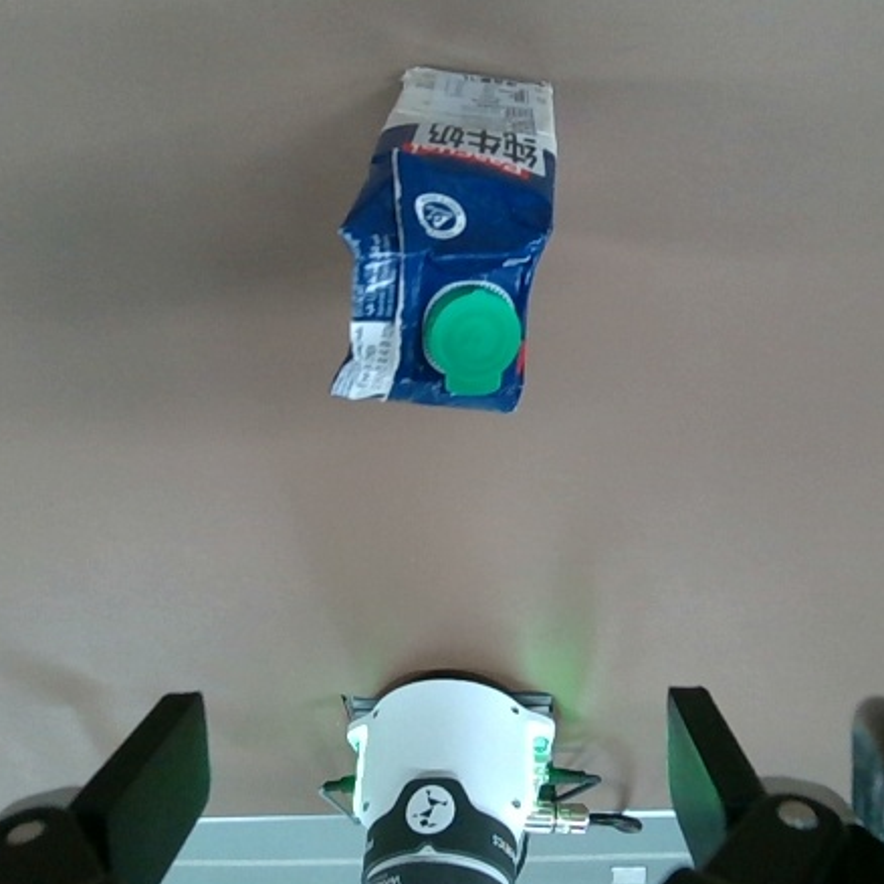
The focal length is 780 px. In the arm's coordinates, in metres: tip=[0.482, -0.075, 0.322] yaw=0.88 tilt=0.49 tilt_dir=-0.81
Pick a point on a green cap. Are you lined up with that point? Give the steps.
Green cap: pixel (473, 334)
Spot straight below the gripper: (473, 390)
Offset right in the picture ≈ 0.000 m
Offset up in the picture ≈ 0.020 m
Picture right, in the arm's axes = (cos(yaw), sin(yaw)) = (cos(0.88), sin(0.88)) = (0.637, 0.771)
Picture up, in the arm's axes = (-sin(yaw), cos(yaw)) = (-0.771, 0.637)
Move = offset right × picture right + offset up × picture up = 0.000 × (0.637, 0.771) + 0.020 × (-0.771, 0.637) = (-0.015, 0.013) m
New position = tip + move = (0.482, -0.075) + (-0.015, 0.013) = (0.467, -0.062) m
Distance to move = √((-0.015)² + 0.013²) = 0.01985 m
Lined up (within 0.02 m)? 0.01985 < 0.02, so yes
